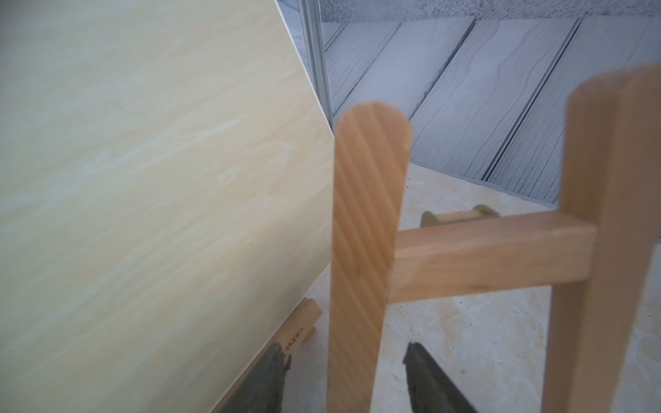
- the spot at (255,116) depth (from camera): 19.2cm.
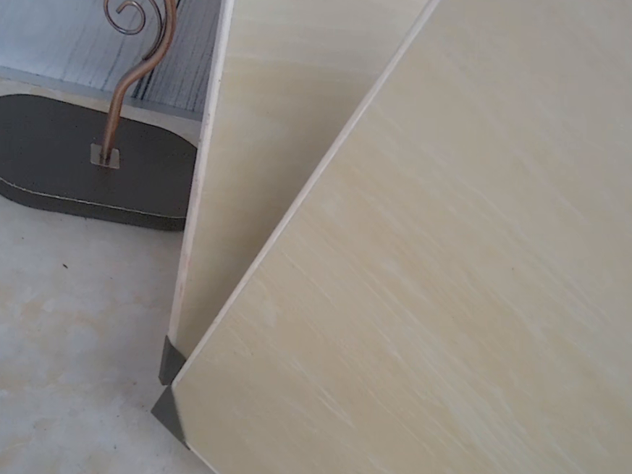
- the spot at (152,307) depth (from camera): 38.8cm.
